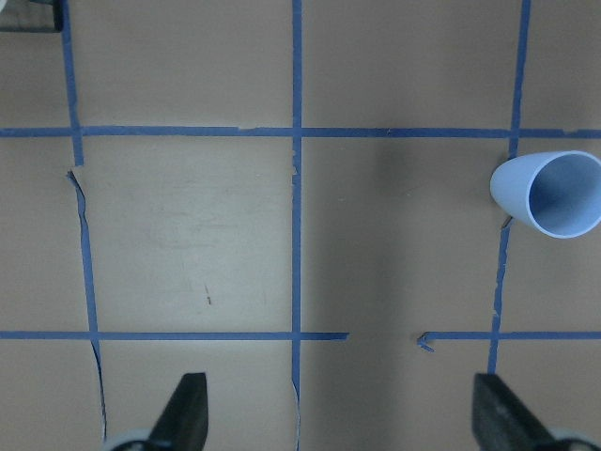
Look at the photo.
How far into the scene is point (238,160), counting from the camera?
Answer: Maybe 47.9 cm.
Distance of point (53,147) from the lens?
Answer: That's 47.1 cm.
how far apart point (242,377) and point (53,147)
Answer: 33.9 cm or so.
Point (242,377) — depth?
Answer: Roughly 52.9 cm from the viewpoint.
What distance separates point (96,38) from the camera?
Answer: The camera is 45.1 cm from point (96,38).
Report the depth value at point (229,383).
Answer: About 53.0 cm.
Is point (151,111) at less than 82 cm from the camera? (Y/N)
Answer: Y
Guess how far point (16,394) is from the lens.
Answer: Close to 52.7 cm.
